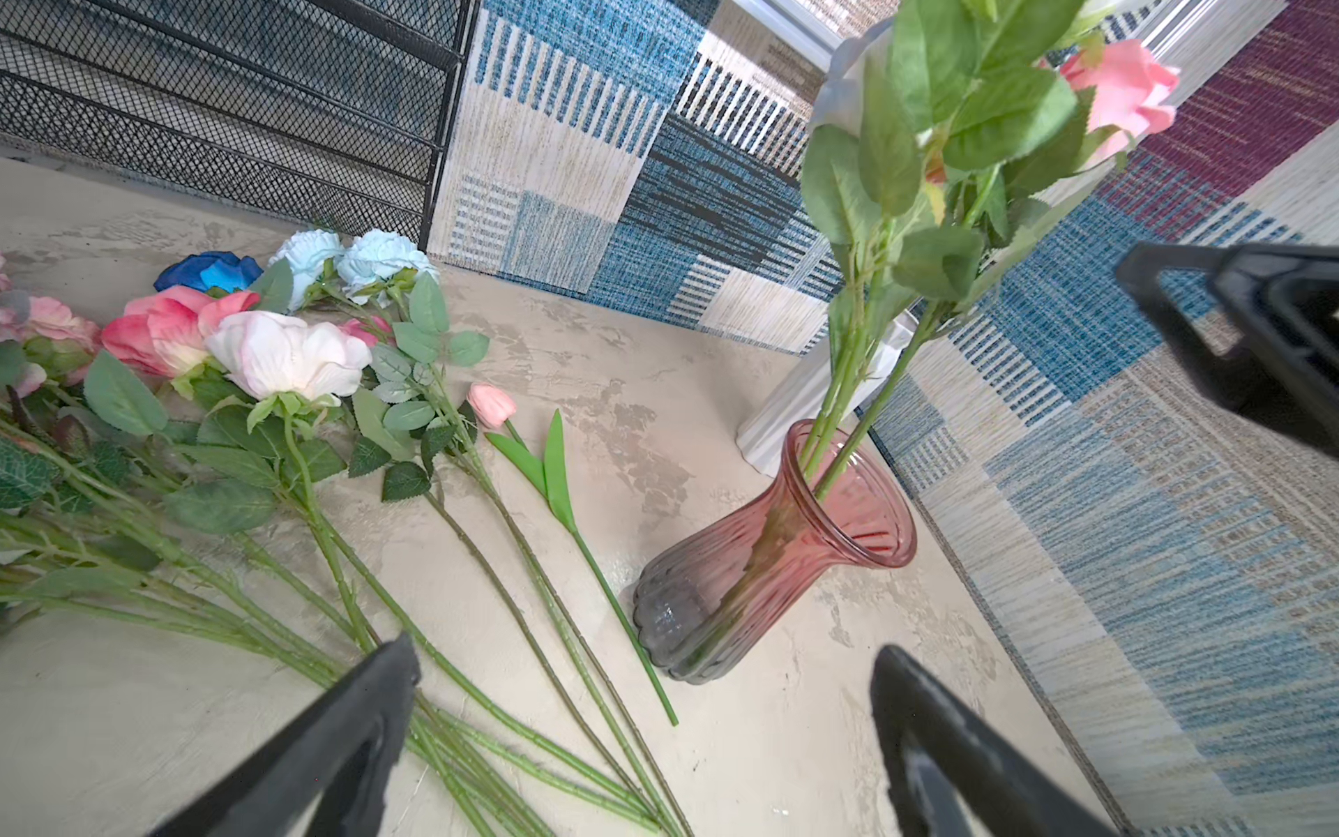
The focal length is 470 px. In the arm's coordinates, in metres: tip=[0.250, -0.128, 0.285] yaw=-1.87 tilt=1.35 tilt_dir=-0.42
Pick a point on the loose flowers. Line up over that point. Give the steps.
Loose flowers: at (291, 356)
Where the gripper would land: below the image
Offset right in the image ≈ -0.171 m
Offset up in the image ≈ 0.216 m
Image right, in the arm's axes = (cos(yaw), sin(yaw)) = (cos(-1.87), sin(-1.87)) = (-0.295, -0.956)
Image up, in the arm's axes = (-sin(yaw), cos(yaw)) = (0.956, -0.295)
Move = offset right × image right + offset up × image up = -0.171 × (-0.295, -0.956) + 0.216 × (0.956, -0.295) = (0.257, 0.100) m
Goal = tip + move = (0.250, -0.128) + (0.257, 0.100) = (0.507, -0.028) m
Length of the move = √(0.257² + 0.100²) = 0.276 m
Lined up to begin with (within 0.02 m)? 0.276 ≥ 0.02, so no
